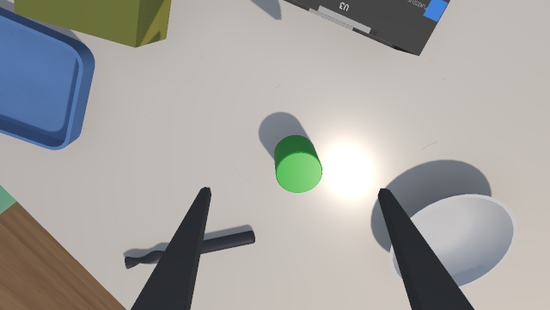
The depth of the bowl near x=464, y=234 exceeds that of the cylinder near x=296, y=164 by 71mm.
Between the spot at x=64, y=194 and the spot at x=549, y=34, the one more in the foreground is the spot at x=549, y=34.
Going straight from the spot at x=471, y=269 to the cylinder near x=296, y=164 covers 204mm.
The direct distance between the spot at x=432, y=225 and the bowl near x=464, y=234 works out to 35mm.
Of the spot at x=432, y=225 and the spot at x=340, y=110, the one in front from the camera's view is the spot at x=340, y=110.
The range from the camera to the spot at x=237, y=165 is 242mm.
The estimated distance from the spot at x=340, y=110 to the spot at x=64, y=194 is 233mm.
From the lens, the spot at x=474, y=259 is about 275mm away.
